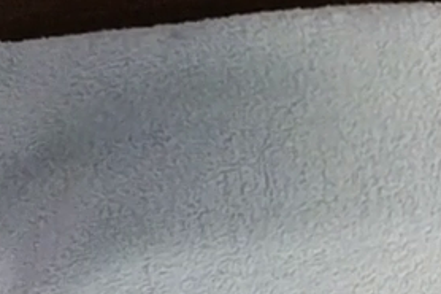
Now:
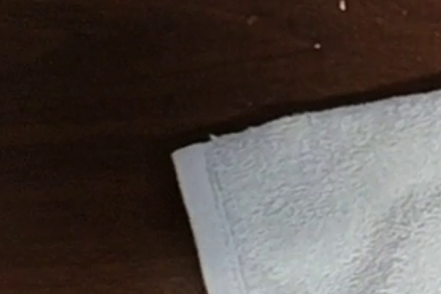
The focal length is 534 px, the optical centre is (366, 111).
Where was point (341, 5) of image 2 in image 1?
out of view
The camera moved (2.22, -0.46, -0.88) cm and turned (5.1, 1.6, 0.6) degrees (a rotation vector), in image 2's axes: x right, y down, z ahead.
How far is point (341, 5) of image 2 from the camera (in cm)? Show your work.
Same point in image 1: out of view, so can't triangulate
Estimated depth ≈ 22.4 cm
